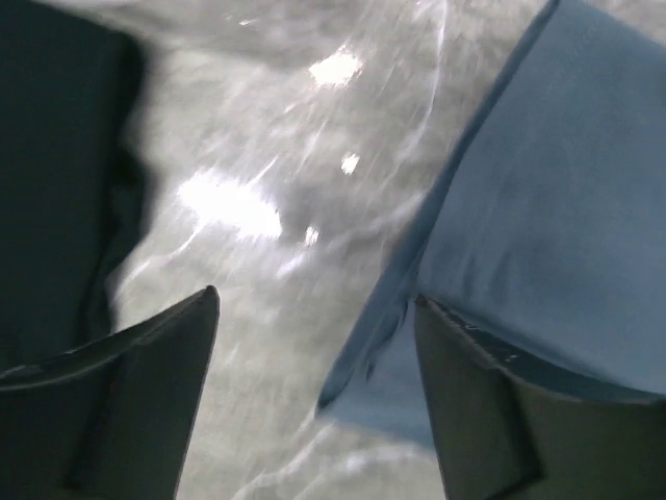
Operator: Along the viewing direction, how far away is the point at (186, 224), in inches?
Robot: It's 8.0 inches away.
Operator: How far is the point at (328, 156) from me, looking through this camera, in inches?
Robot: I'd estimate 7.2 inches.
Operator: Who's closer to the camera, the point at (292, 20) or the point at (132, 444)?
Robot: The point at (132, 444), by the look of it.
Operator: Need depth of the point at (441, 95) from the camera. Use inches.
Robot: About 6.6 inches.
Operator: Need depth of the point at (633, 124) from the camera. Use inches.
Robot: Approximately 6.3 inches.
